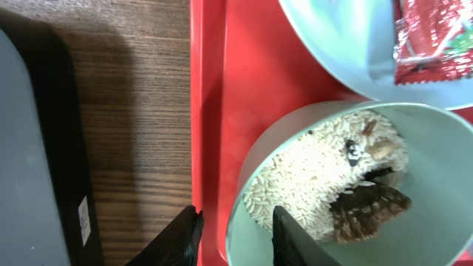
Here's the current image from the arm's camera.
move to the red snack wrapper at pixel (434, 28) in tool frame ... 91 mm right, 68 mm up and 48 mm forward
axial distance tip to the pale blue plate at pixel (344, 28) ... 57 mm
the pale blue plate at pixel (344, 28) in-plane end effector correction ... 53 mm right and 67 mm up
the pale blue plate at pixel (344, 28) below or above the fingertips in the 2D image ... above
